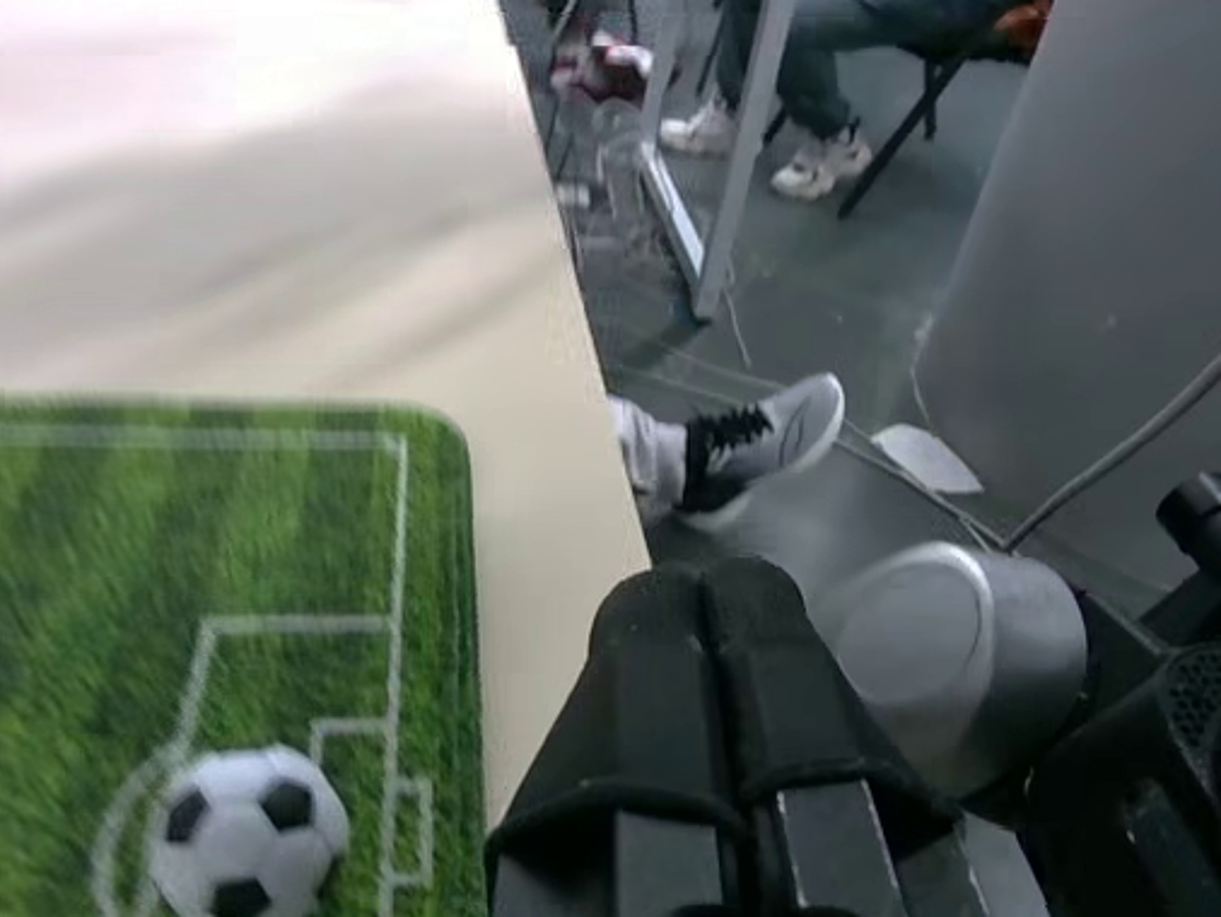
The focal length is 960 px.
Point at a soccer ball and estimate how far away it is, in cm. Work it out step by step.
Pixel: (249, 824)
Edge pixels: (151, 856), (348, 834)
Apparent size = √((348 − 151)² + (856 − 834)²) = 198 px
Physical size ≈ 2.4 cm
Depth = focal length × physical size ÷ apparent size = 960 × 2.4 ÷ 198 = 11.6 cm
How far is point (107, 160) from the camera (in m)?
0.29
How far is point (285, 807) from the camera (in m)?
0.12
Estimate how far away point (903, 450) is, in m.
1.35
